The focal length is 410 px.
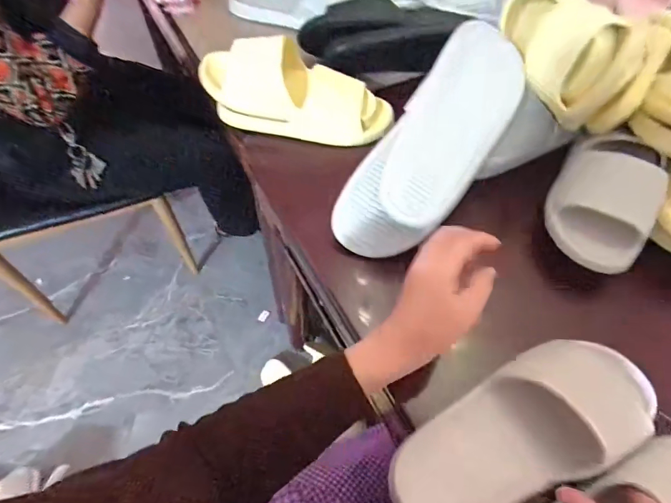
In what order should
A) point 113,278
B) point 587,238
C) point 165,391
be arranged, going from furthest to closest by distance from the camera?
point 113,278 → point 165,391 → point 587,238

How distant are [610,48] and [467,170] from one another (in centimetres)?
17.5

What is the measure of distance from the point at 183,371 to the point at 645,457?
3.714ft

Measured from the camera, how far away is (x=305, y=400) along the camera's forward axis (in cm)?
35.9

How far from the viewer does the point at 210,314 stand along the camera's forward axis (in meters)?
1.26

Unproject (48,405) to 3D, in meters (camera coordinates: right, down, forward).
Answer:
(-0.794, 0.426, 1.156)

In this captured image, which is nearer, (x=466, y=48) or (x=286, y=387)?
(x=286, y=387)

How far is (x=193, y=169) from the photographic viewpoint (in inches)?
51.11

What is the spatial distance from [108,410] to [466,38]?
1.27 metres

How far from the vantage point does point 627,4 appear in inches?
32.14

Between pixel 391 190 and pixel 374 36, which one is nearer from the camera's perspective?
pixel 391 190

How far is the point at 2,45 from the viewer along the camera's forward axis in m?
0.65

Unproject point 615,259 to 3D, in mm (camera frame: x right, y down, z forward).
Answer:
(310, 9, 447)

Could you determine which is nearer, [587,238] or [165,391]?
[587,238]

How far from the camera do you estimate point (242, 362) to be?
4.043 feet

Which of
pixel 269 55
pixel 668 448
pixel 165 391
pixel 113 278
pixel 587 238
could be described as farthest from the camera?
pixel 113 278

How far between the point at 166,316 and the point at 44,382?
362mm

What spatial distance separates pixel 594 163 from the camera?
459mm

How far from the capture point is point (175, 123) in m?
1.22

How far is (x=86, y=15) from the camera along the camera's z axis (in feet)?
2.33

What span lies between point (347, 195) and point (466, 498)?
1.030ft

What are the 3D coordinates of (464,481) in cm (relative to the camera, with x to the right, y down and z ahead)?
(10.9, 19.3, 34.1)

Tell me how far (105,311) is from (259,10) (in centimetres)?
103.2
